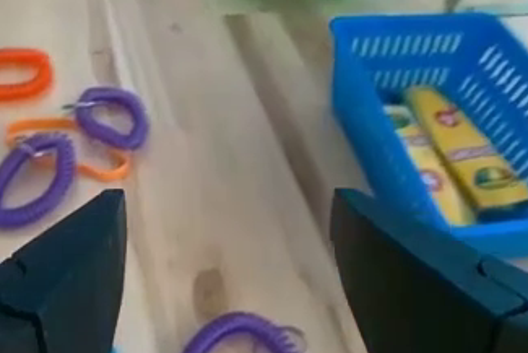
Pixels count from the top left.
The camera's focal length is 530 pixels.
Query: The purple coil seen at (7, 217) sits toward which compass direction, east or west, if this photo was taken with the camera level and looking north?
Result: West
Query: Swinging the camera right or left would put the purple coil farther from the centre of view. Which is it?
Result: Right
